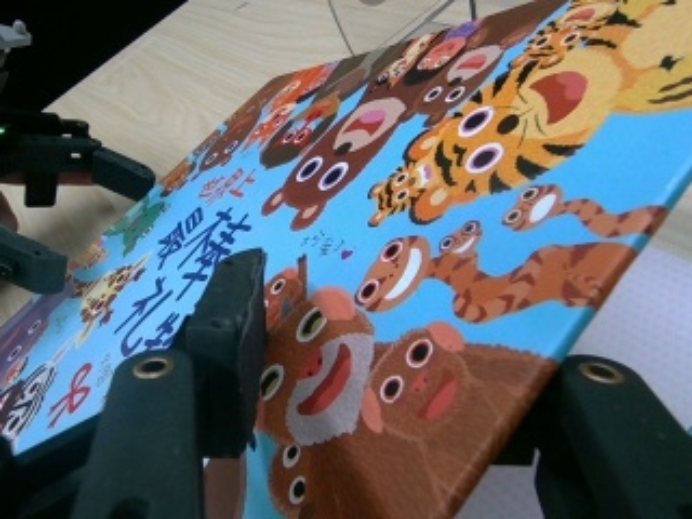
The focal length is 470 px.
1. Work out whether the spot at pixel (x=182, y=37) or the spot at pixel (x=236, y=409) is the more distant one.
The spot at pixel (x=182, y=37).
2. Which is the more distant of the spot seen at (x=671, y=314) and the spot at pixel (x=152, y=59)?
The spot at pixel (x=152, y=59).
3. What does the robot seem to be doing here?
It seems to be gripping or moving an illustrated book or board.
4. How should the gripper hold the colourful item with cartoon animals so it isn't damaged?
Gently, by its edge
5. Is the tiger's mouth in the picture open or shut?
Open
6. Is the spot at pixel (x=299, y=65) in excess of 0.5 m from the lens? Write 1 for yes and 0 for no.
0
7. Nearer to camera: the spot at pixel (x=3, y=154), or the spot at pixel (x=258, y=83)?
The spot at pixel (x=3, y=154).
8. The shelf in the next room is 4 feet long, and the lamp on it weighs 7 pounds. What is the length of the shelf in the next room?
4 feet
